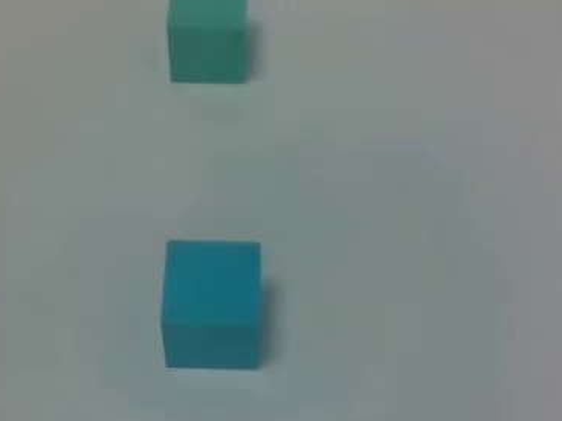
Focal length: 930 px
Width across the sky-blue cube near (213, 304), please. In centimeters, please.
4.0
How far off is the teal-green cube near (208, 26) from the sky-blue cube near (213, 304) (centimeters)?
17.1
